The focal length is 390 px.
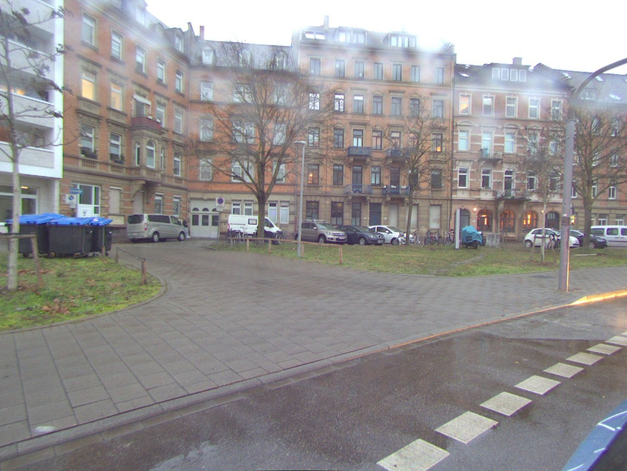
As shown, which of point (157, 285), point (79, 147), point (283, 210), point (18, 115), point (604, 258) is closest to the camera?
point (18, 115)

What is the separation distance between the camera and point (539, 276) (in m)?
12.1

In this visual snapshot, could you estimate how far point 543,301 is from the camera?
8.78 meters

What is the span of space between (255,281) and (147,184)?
25.3 metres

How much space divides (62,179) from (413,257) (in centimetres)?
2188

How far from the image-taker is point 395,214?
130 feet

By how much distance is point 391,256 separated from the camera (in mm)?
17383

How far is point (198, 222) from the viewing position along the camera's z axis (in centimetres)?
3689

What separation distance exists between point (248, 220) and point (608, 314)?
28167mm

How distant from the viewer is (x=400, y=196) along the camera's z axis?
130ft

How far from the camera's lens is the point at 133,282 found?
8.59 m

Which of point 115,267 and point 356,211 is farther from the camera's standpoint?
point 356,211

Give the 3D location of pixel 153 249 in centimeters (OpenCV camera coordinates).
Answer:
(-805, 67, 1925)

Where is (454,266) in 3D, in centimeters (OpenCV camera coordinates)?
(524, 109, 1472)

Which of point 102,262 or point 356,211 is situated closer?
point 102,262

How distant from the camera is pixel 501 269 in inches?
529

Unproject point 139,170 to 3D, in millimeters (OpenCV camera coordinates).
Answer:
(-13390, -4802, 29344)

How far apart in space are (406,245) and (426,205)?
17471mm

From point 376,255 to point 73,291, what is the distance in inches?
522

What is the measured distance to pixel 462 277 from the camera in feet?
36.6

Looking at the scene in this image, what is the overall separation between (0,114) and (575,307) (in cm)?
1178

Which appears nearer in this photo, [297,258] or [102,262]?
[102,262]

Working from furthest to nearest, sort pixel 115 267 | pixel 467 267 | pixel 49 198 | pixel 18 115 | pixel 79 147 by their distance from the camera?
pixel 79 147
pixel 49 198
pixel 467 267
pixel 115 267
pixel 18 115
